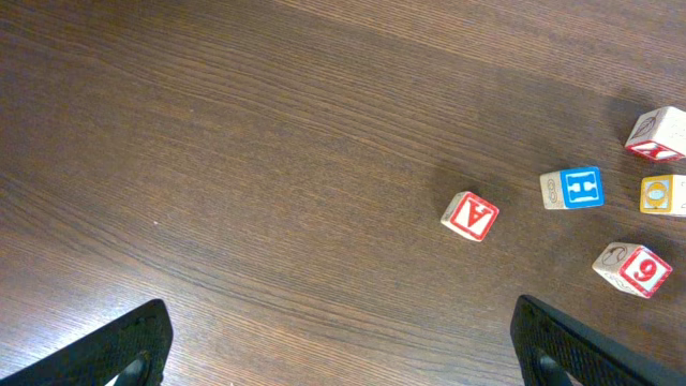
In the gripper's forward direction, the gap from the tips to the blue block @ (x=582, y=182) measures 174 millimetres.
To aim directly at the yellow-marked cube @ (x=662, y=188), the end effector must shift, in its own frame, down.
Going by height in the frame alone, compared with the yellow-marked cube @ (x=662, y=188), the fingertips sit lower.
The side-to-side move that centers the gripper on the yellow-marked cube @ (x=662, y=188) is 252 millimetres right.
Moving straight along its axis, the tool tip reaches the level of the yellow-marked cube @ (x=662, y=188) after 176 millimetres.
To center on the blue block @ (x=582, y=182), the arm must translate right.
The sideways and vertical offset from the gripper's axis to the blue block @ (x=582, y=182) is 186 millimetres right and 37 millimetres down.
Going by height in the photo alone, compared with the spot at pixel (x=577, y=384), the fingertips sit higher.
